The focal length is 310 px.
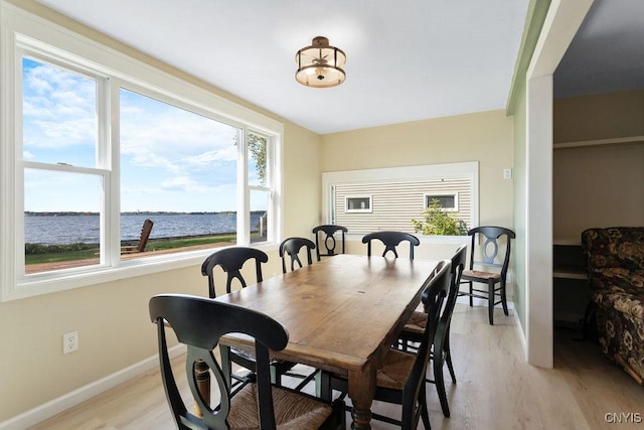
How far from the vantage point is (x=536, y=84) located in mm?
2418

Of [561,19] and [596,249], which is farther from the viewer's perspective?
[596,249]

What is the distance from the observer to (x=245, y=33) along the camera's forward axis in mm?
2223

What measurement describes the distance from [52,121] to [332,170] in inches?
140

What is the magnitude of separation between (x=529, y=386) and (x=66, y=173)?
3501 mm

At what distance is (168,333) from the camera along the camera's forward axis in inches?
104

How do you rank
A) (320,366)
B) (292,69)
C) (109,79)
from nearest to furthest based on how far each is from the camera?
(320,366) < (109,79) < (292,69)

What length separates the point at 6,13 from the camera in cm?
176

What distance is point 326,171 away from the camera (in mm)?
5102

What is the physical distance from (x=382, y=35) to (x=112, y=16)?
5.94 feet

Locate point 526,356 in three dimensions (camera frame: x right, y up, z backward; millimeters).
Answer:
(1652, -1144, -2531)

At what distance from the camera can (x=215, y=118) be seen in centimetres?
329

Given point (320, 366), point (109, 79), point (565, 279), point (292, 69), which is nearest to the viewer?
point (320, 366)

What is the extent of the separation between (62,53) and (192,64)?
90 centimetres

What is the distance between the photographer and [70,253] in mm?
2178

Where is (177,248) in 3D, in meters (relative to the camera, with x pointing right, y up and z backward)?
(-1.36, -0.31, -2.96)

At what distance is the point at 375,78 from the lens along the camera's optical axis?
9.75 feet

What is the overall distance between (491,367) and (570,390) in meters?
0.48

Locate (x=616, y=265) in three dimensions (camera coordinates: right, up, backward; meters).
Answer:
(2.50, -0.43, -2.66)

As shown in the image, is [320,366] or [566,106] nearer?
[320,366]

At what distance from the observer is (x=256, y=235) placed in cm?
390

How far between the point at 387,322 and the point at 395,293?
17.7 inches

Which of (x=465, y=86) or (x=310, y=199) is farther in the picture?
(x=310, y=199)
